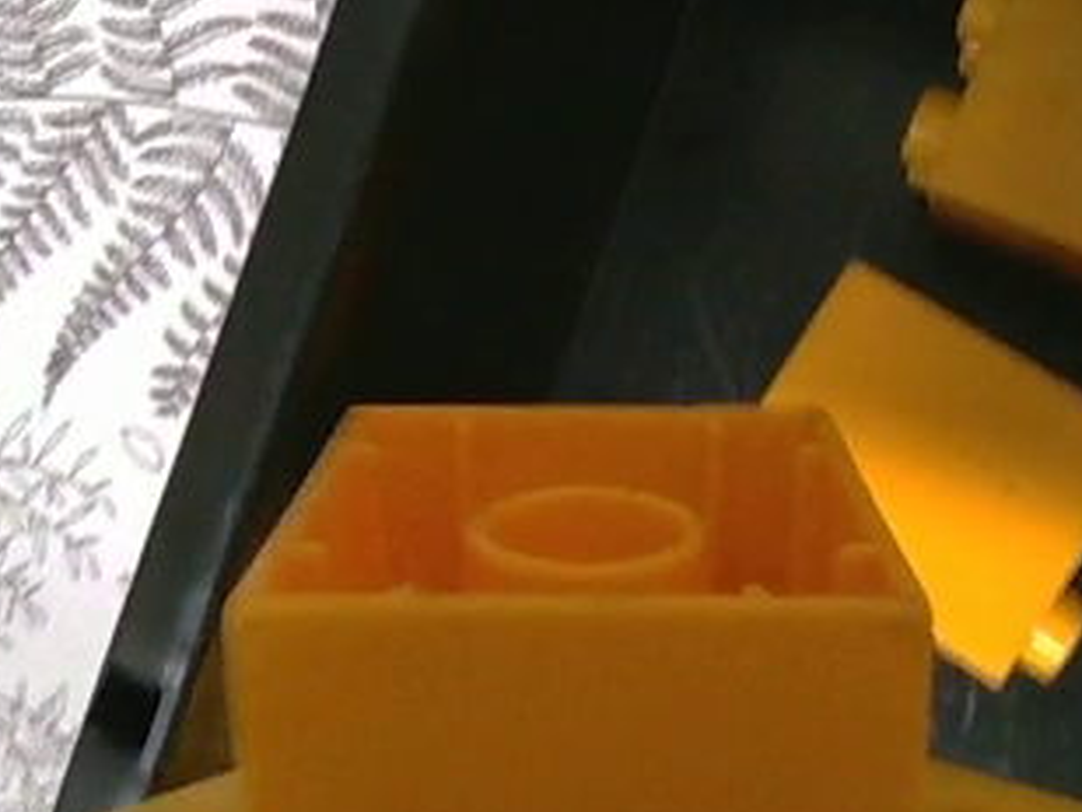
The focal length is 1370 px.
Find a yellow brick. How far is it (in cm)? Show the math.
Location: (579, 775)
Edge pixels: (236, 773), (926, 773)
Apparent size = 926 - 236 = 690 px
Physical size ≈ 3.2 cm
Distance = focal length × physical size / apparent size = 1370 × 3.2 / 690 = 6.4 cm
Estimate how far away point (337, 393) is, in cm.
13.8
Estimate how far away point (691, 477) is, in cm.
9.1
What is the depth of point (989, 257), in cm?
18.3
